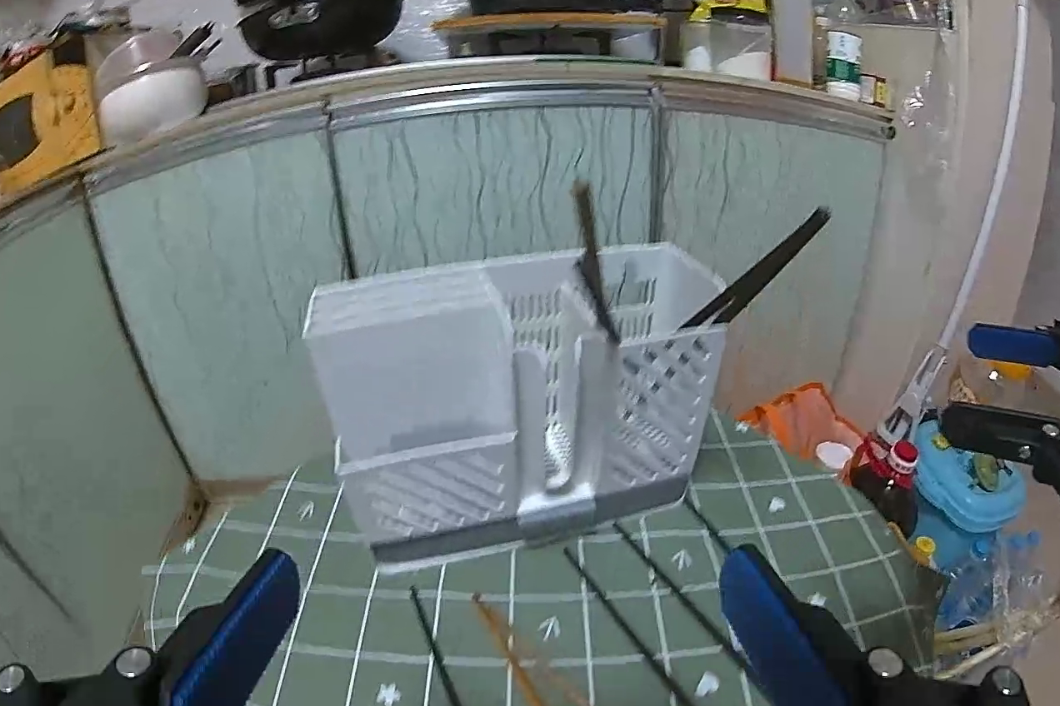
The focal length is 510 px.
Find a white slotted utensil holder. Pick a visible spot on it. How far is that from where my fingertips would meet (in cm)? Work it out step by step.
Where the fingertips would meet: pixel (505, 548), depth ≈ 13.1 cm
White slotted utensil holder: pixel (489, 417), depth ≈ 29.6 cm
Forward = object depth - fingertip depth = 29.6 - 13.1 = 16.5 cm
Right of the fingertips ≈ -1.0 cm
Down from the fingertips ≈ -3.3 cm
Straight-line distance = sqrt(forward^2 + right^2 + down^2) = sqrt(16.5^2 + (-1.0)^2 + (-3.3)^2) = 16.9 cm
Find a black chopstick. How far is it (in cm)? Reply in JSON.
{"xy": [452, 695], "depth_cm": 27.3}
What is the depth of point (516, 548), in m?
0.361
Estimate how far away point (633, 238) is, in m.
0.715
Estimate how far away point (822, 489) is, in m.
0.385
